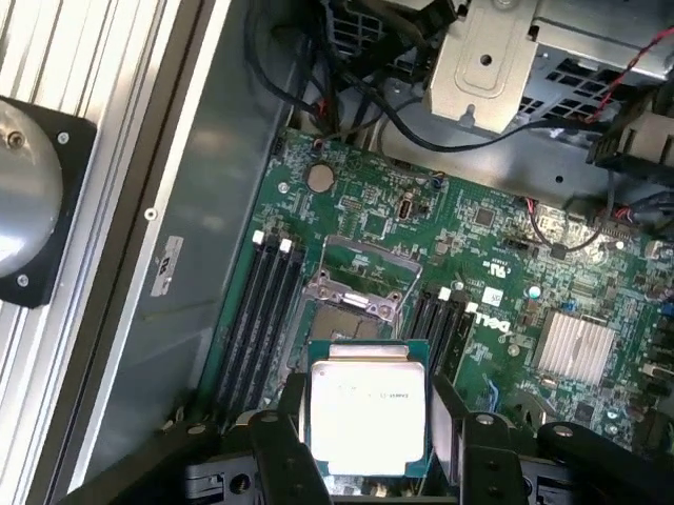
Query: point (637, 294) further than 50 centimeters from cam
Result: nope
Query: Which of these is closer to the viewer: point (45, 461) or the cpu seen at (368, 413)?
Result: cpu seen at (368, 413)
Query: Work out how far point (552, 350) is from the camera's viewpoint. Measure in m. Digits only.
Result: 0.286
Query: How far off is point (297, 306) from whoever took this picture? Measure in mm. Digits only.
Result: 305
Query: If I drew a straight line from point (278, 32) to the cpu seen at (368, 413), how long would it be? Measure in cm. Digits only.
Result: 22.3
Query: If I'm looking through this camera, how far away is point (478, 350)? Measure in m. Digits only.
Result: 0.301
